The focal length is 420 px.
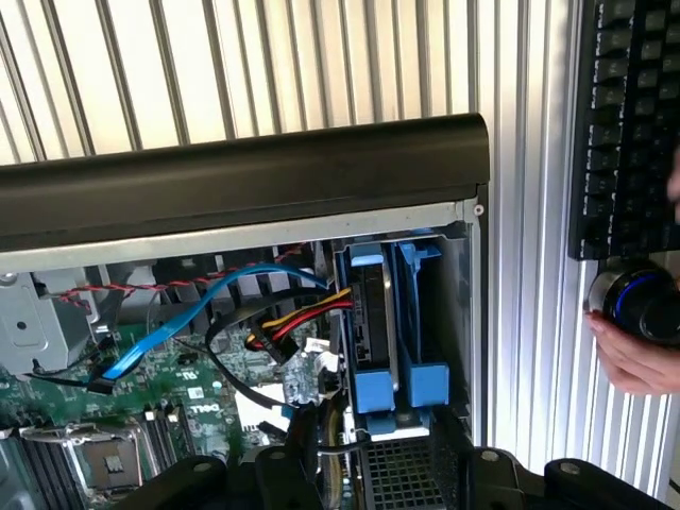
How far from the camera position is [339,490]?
333mm

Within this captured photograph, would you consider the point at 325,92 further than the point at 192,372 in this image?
No

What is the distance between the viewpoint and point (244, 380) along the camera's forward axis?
387 mm

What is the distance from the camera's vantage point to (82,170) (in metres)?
0.186

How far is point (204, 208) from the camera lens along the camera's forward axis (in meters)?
0.188

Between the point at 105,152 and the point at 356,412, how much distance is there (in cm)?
28.9

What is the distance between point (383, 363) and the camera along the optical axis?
0.236 meters

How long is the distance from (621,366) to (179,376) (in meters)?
0.407

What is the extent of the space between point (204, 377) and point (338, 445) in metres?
0.147

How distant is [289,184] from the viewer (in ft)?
0.612

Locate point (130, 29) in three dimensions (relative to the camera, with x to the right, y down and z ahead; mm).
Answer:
(-161, -177, 318)

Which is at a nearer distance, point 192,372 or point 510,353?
point 192,372

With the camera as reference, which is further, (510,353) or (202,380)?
(510,353)

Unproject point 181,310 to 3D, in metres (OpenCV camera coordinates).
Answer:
(-0.107, 0.034, 0.283)

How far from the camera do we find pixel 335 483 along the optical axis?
329 millimetres

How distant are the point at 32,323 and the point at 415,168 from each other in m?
0.266

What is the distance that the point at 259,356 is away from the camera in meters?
0.382

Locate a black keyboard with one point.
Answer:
(627, 118)
